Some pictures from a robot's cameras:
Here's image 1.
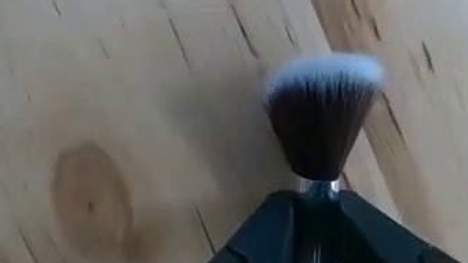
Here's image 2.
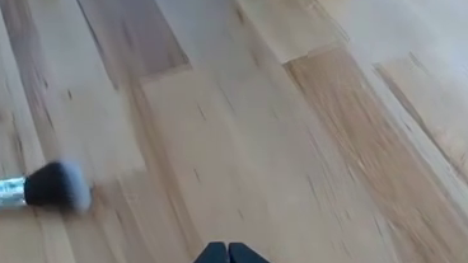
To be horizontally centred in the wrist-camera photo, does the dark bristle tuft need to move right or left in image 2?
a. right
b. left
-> a.
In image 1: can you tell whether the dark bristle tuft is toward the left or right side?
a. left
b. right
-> b.
